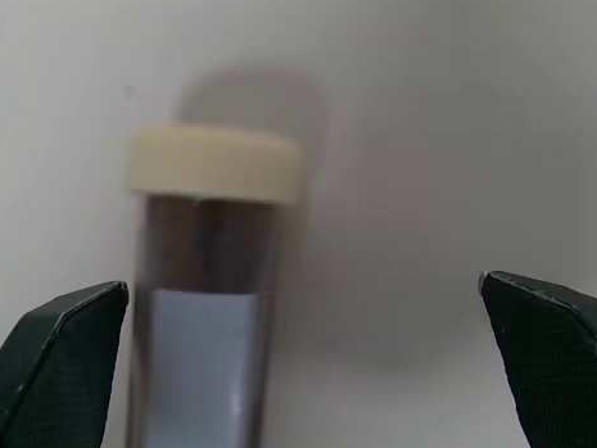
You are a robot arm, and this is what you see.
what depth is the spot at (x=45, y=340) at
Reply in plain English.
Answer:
The spot at (x=45, y=340) lies at roughly 6.5 cm from the camera.
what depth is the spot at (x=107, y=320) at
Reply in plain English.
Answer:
The spot at (x=107, y=320) lies at roughly 8.5 cm from the camera.
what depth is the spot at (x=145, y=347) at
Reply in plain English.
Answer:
The spot at (x=145, y=347) lies at roughly 9.1 cm from the camera.
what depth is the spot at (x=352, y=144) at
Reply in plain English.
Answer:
The spot at (x=352, y=144) lies at roughly 10.8 cm from the camera.
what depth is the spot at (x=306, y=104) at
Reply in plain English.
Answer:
The spot at (x=306, y=104) lies at roughly 10.8 cm from the camera.
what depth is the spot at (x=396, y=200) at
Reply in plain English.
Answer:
The spot at (x=396, y=200) lies at roughly 10.7 cm from the camera.
